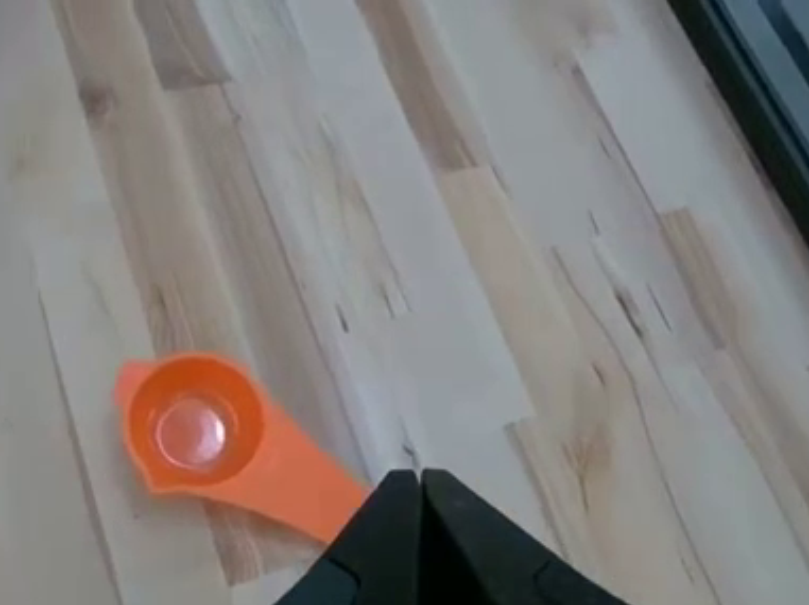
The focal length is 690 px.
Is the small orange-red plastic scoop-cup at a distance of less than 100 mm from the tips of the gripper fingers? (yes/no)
no

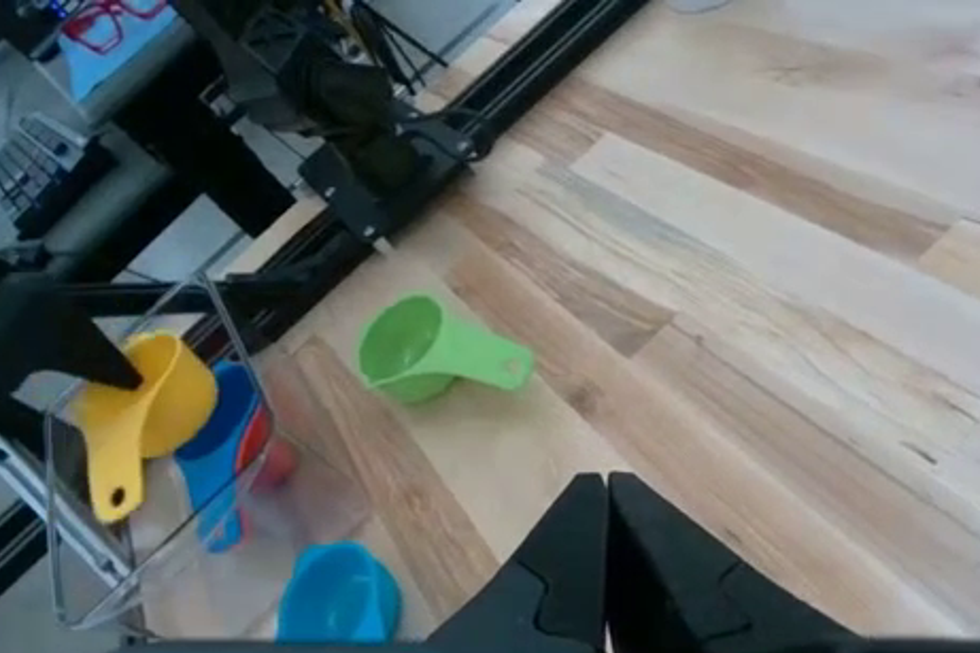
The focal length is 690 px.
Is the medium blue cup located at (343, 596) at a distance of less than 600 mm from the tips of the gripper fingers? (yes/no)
yes

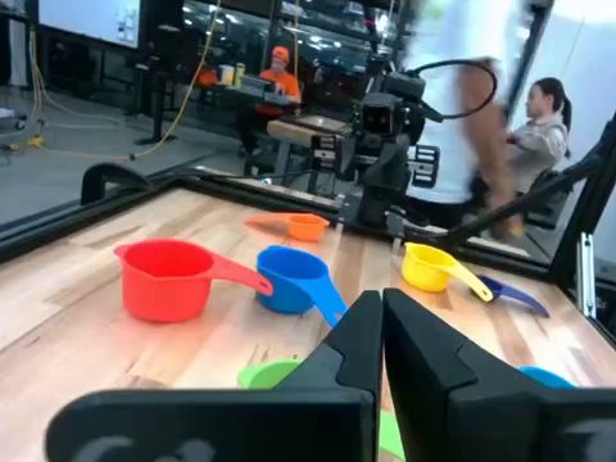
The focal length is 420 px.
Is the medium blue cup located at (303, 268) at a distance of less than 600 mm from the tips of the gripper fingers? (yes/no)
yes

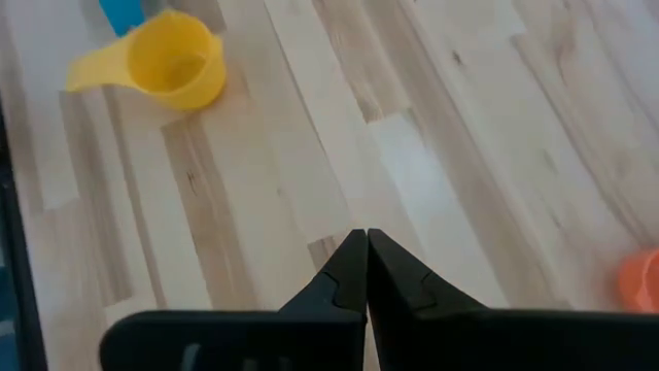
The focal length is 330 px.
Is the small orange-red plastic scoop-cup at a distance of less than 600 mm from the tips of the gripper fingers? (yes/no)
yes

